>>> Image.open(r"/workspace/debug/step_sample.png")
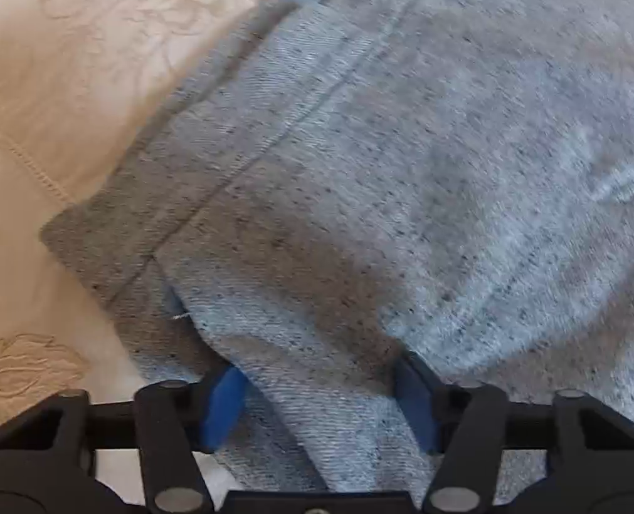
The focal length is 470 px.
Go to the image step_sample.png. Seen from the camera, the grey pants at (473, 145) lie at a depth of 15 cm.
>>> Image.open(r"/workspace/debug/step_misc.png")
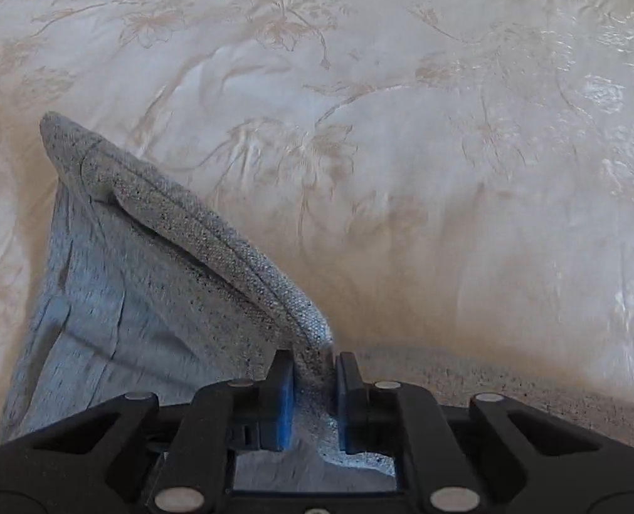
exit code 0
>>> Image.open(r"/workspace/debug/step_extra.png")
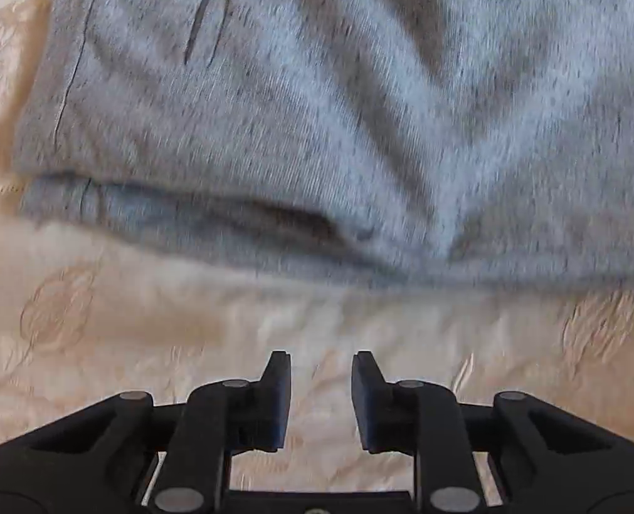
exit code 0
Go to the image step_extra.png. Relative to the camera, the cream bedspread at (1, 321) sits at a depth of 21 cm.
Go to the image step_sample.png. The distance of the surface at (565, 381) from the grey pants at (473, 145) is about 8 cm.
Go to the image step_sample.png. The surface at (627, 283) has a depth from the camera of 13 cm.
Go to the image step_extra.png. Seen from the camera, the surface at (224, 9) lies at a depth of 20 cm.
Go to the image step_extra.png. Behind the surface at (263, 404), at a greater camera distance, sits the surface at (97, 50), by 10 cm.
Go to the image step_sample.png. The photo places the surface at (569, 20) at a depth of 18 cm.
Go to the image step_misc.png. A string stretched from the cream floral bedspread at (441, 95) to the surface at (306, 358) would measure 30 cm.
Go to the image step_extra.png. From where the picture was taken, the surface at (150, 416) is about 9 cm away.
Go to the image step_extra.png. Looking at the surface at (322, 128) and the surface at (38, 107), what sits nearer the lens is the surface at (322, 128).
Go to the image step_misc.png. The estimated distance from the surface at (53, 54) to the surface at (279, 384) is 40 cm.
